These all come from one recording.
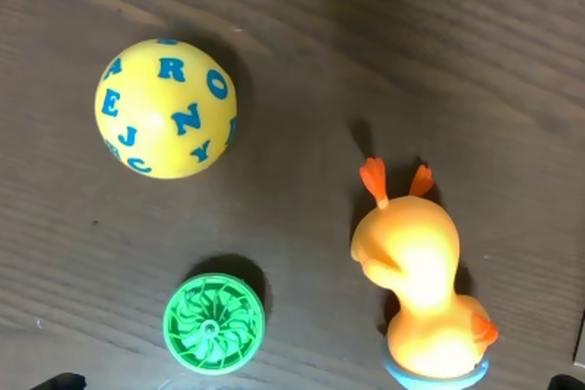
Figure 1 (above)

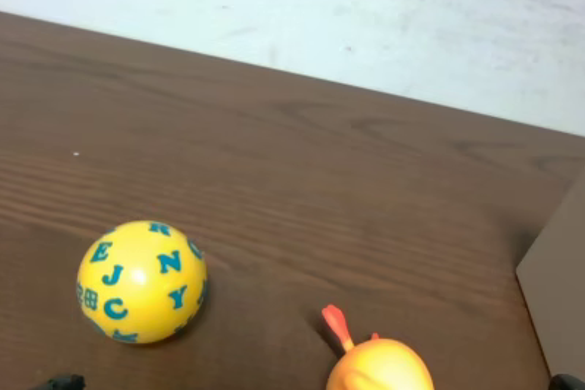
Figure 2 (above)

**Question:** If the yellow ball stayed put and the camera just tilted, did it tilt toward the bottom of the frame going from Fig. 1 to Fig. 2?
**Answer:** No

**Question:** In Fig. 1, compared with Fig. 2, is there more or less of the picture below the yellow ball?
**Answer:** More

